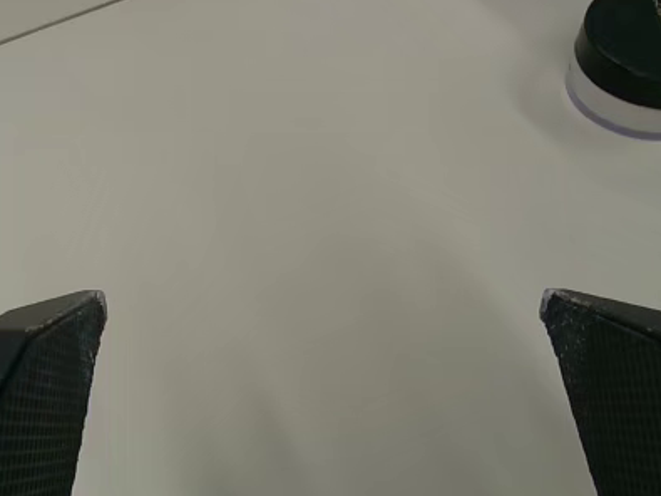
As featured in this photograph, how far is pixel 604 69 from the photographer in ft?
0.73

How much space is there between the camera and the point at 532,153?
0.752 ft

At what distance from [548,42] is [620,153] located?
58mm

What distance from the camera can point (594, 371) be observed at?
0.09 meters

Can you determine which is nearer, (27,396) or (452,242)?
(27,396)

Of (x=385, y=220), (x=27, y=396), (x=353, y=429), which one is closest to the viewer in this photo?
(x=27, y=396)

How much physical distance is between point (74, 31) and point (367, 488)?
0.24 meters

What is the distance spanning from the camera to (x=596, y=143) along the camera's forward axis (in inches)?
9.03

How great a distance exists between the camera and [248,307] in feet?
0.66

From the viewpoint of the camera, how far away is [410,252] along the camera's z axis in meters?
0.21

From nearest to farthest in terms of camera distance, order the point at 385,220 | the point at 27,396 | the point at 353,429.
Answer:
1. the point at 27,396
2. the point at 353,429
3. the point at 385,220

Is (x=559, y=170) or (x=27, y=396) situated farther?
(x=559, y=170)

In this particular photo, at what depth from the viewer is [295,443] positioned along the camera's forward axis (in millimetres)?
176

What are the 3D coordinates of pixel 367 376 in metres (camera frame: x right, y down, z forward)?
(0.010, 0.035, 0.185)

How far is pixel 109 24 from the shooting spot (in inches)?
11.47

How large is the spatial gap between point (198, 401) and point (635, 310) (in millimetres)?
127

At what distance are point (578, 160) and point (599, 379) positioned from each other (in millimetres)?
150

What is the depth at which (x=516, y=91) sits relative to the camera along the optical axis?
0.24m

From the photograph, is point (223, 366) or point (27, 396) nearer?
point (27, 396)

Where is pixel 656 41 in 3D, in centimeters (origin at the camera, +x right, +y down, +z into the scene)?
(10.4, -6.6, 22.0)

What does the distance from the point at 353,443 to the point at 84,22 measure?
0.756ft

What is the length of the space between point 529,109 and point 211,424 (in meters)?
0.15

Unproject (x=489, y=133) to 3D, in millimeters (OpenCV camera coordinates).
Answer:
(54, -40, 235)
